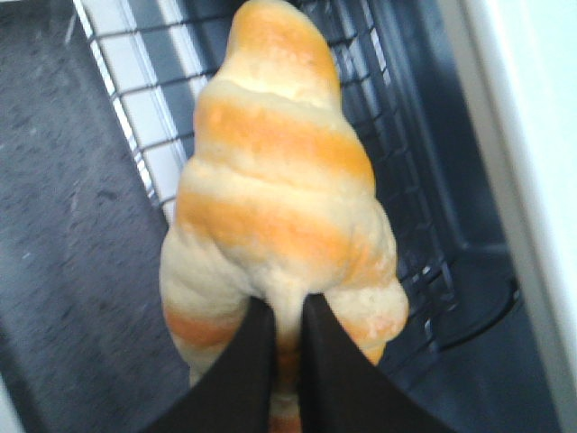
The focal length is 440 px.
how far the point at 68,299 from the point at 172,413
(A) 312 mm
(B) 185 mm
(C) 885 mm
(D) 525 mm
Answer: B
Can you tell if the point at 462,33 is closer to the camera than the point at 47,409?
(A) Yes
(B) No
Answer: A
Farther one, the point at 393,358 or the point at 172,413?
(A) the point at 393,358
(B) the point at 172,413
Answer: A
Quick one: depth of the point at 68,299?
(A) 413 mm
(B) 224 mm
Answer: B
Could you tell me how far apart the point at 47,409 and the point at 26,282 really are?
(A) 39 mm
(B) 60 mm
Answer: B
